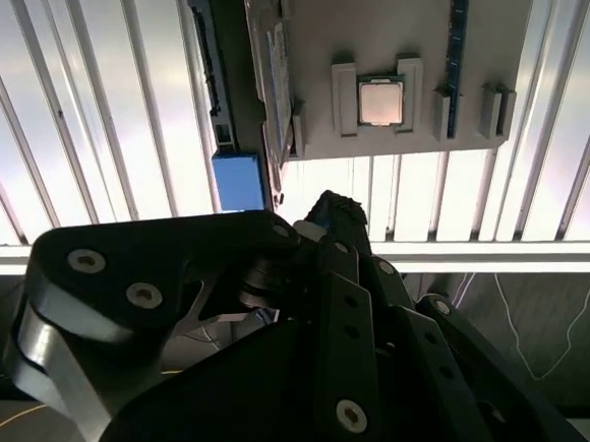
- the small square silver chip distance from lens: 12 inches
